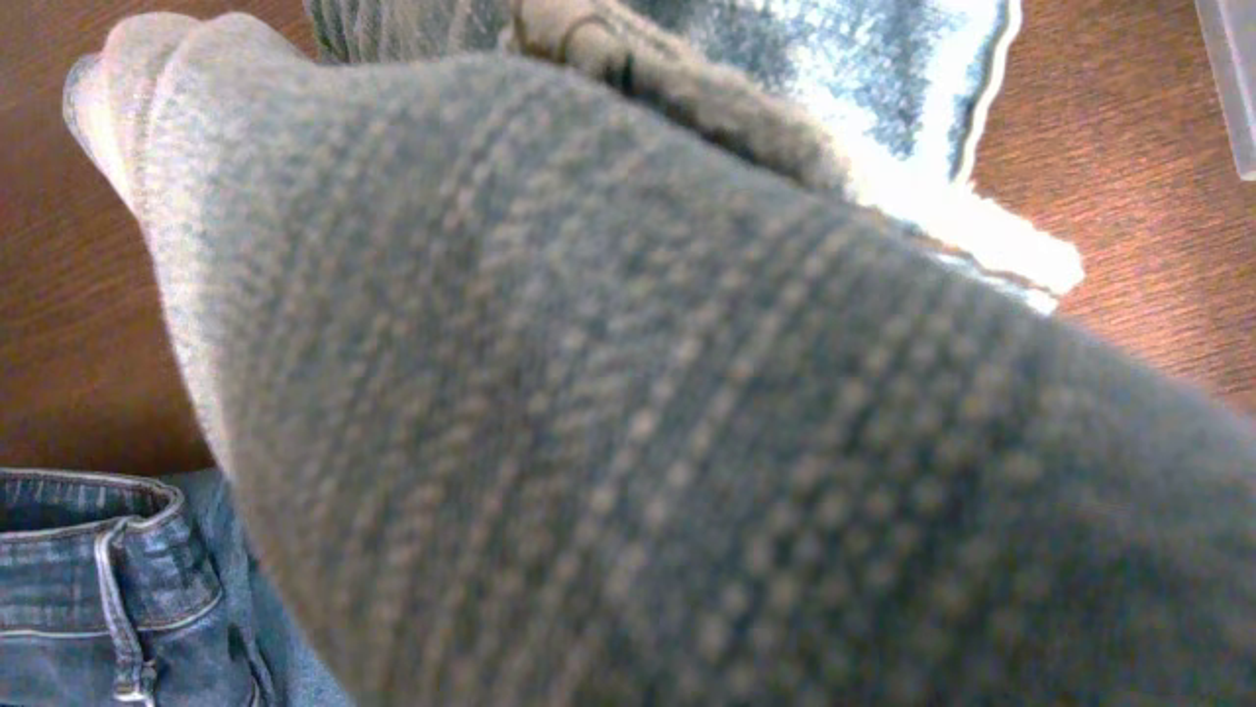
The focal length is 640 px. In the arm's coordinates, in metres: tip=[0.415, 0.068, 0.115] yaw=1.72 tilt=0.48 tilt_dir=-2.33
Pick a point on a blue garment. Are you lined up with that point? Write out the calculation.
Blue garment: at (146, 621)
Going straight down, the gripper lands at: (739, 427)
Offset right in the picture ≈ -0.193 m
Offset up in the picture ≈ -0.070 m
Picture right, in the arm's axes = (cos(yaw), sin(yaw)) = (cos(1.72), sin(1.72)) = (-0.149, 0.989)
Picture up, in the arm's axes = (-sin(yaw), cos(yaw)) = (-0.989, -0.149)
Move = offset right · picture right + offset up · picture up = -0.193 · (-0.149, 0.989) + (-0.070) · (-0.989, -0.149) = (0.098, -0.180) m
Goal = tip + move = (0.415, 0.068) + (0.098, -0.180) = (0.513, -0.112) m
Length of the move = √(0.098² + (-0.180)²) = 0.205 m
Lined up (within 0.02 m)? 0.205 ≥ 0.02, so no
